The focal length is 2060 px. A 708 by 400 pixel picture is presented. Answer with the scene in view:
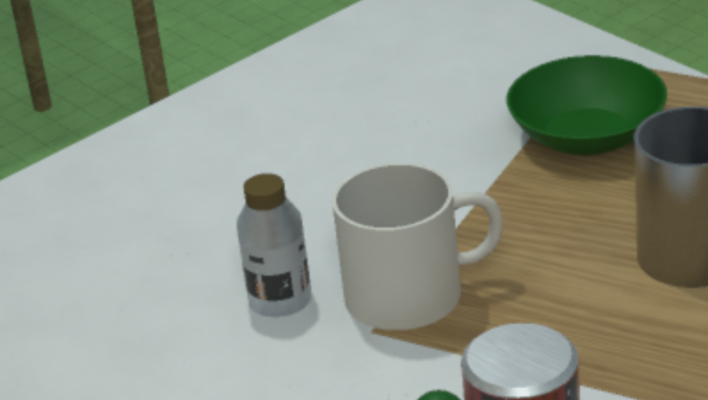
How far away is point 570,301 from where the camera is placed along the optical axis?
1522mm

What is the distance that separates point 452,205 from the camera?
1495mm

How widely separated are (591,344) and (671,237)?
100 mm

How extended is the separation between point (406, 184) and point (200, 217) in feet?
0.675

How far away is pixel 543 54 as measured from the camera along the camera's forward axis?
1.827 meters

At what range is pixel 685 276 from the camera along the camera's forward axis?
151.7 centimetres

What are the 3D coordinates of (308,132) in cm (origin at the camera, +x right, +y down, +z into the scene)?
(-3.9, -5.7, 175.6)

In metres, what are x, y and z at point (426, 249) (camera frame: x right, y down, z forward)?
(0.052, 0.036, 1.480)

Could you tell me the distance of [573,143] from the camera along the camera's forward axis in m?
1.643

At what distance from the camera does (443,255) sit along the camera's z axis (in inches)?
58.85

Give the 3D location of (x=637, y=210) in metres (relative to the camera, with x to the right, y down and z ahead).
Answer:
(0.209, 0.008, 1.524)

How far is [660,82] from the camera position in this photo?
5.558 feet

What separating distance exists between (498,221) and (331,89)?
1.093ft

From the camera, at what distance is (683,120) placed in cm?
153.3

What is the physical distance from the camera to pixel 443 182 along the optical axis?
4.959 feet
